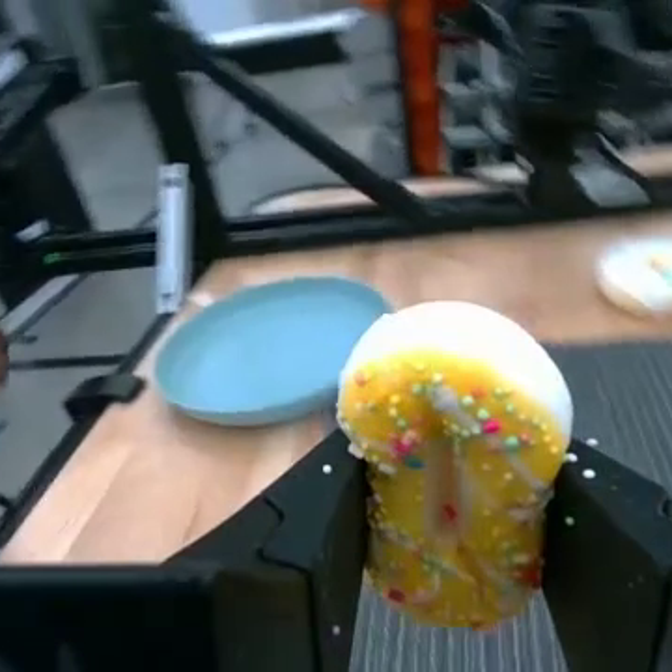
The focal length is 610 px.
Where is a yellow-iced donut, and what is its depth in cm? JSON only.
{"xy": [454, 404], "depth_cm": 7.9}
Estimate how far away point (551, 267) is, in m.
0.521
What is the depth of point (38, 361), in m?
2.270
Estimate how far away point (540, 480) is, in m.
0.083
